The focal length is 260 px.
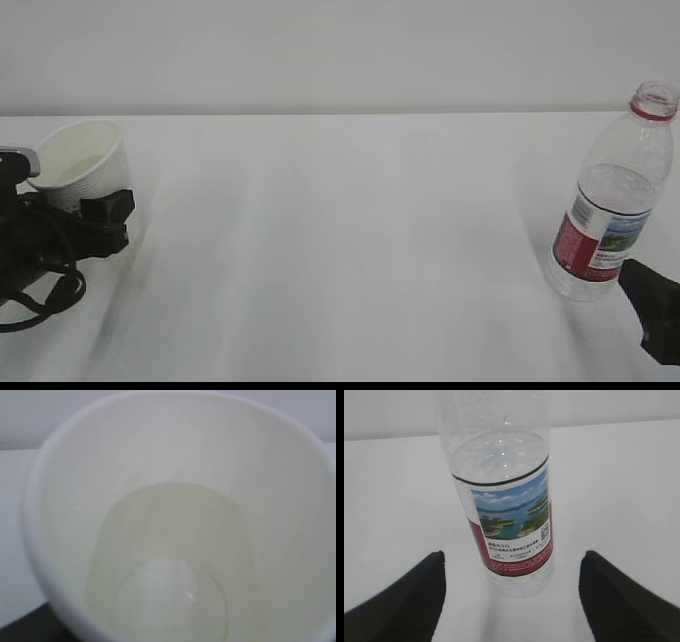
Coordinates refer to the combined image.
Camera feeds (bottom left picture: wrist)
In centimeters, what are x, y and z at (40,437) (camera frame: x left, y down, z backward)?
(15.4, -8.5, -31.5)

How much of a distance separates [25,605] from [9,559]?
0.043 meters

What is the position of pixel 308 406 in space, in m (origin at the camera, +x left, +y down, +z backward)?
(-0.183, -0.130, -0.339)

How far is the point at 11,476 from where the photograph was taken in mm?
270

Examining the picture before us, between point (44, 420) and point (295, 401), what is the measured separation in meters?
0.309

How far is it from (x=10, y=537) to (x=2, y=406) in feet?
0.538

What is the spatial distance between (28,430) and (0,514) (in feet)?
0.412

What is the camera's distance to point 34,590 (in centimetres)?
18.0

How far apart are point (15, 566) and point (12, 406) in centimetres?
19.2

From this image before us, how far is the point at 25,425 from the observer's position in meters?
0.304

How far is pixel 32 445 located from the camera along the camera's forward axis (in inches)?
12.61

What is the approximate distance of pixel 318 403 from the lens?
33.7 centimetres

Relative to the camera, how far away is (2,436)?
30.8cm

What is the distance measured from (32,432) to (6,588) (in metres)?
0.201

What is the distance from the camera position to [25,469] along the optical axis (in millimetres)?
281

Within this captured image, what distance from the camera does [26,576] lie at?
0.187 metres

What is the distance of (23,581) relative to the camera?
0.184 m

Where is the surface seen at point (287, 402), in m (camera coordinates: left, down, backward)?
(-0.151, -0.133, -0.330)
